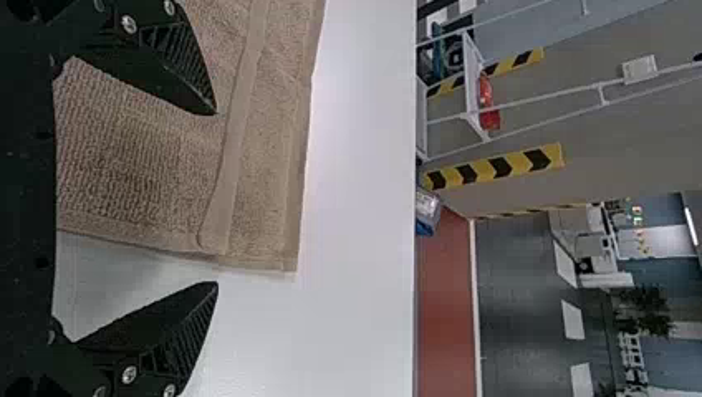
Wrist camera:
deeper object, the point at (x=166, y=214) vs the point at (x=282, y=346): The point at (x=282, y=346)
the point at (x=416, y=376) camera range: 1.89 meters
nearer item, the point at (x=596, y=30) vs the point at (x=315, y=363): The point at (x=315, y=363)
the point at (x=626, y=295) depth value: 11.16 meters
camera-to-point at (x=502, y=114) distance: 2.03 meters
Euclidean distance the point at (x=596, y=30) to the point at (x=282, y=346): 2.30 meters
